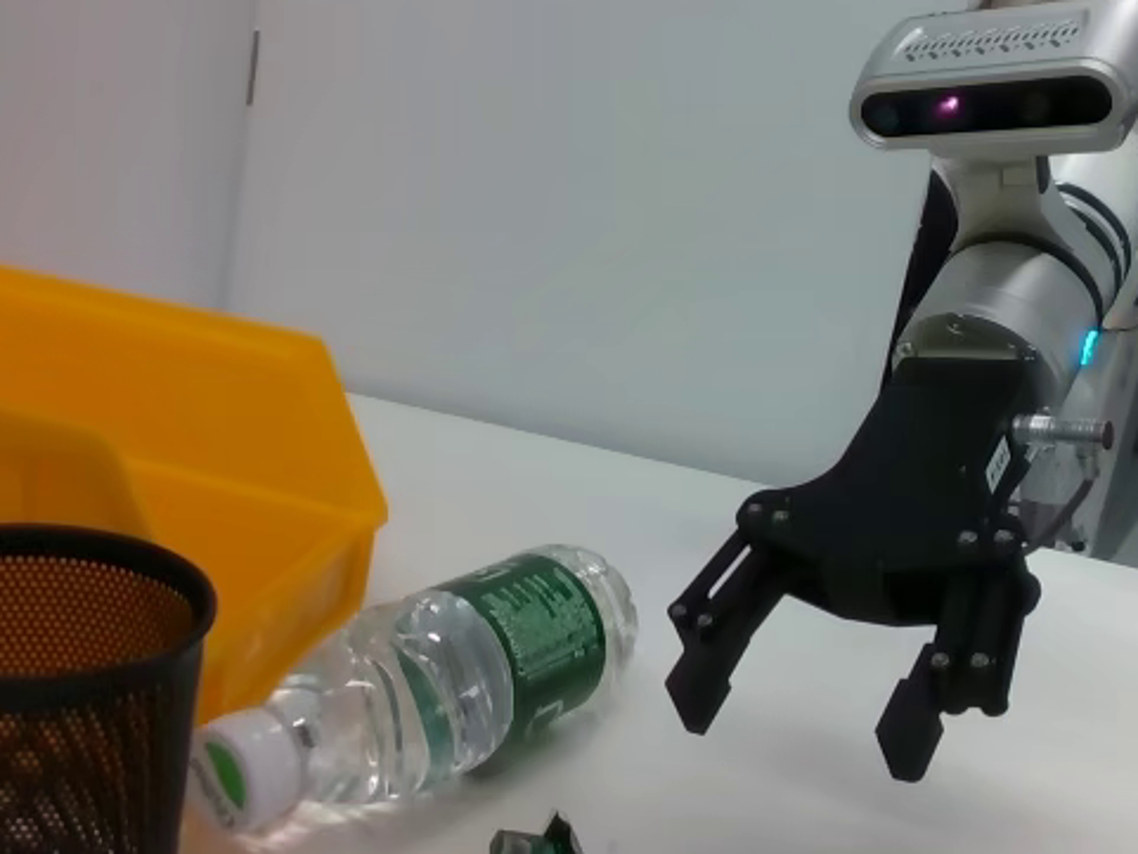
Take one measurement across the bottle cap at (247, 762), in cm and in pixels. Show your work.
Physical size ≈ 3.2 cm
Opposite edges: (247, 710), (247, 831)
Apparent size = 831 - 710 = 121 px
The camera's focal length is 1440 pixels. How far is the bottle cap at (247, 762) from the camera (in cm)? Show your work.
Distance = focal length · physical size / apparent size = 1440 · 3.2 / 121 = 38.1 cm
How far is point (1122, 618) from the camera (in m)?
0.730
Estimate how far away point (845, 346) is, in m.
0.833
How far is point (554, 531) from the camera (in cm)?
70.5
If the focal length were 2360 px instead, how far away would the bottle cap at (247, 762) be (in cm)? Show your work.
Distance = focal length · physical size / apparent size = 2360 · 3.2 / 121 = 62.4 cm
